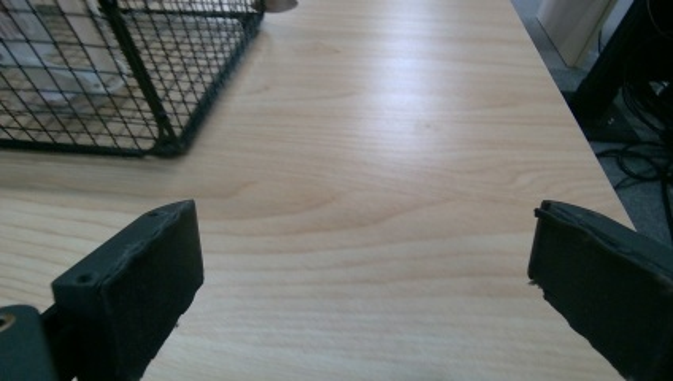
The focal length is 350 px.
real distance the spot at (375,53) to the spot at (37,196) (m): 0.26
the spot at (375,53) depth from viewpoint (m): 0.29
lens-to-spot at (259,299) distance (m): 0.15
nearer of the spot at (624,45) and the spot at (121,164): spot at (121,164)
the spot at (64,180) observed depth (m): 0.20
